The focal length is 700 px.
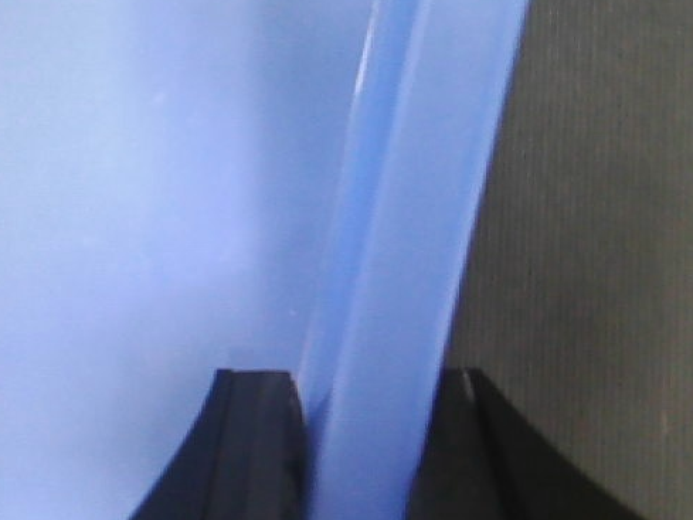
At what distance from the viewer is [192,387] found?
0.146 metres

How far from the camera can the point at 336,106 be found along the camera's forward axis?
0.474 feet

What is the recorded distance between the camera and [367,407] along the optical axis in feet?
0.309

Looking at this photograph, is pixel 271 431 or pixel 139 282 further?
pixel 139 282

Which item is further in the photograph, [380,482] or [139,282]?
[139,282]

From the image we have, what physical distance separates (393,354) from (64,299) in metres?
0.079

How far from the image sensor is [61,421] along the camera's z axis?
14.5cm

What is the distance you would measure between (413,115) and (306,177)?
0.173 ft

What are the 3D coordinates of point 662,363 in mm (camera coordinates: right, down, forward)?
(85, 28, 192)

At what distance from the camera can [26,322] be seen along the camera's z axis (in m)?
0.143

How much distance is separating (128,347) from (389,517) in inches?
2.87

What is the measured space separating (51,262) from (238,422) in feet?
0.230

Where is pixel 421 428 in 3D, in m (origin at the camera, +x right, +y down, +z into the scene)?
(0.010, 0.022, 0.094)

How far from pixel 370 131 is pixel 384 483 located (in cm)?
7.2

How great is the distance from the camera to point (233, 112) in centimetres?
14.4

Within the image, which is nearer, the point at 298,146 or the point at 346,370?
the point at 346,370

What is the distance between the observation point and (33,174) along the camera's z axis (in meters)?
0.140

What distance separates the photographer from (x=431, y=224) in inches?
3.80

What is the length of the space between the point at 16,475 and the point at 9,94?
0.250ft

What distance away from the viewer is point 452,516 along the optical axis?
3.13 inches

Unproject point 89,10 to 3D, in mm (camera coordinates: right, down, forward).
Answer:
(-51, -50, 139)
